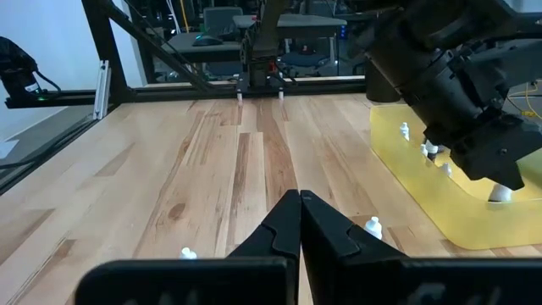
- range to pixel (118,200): 14.3 inches
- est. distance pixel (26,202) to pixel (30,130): 12.0 inches
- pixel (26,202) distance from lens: 14.3 inches
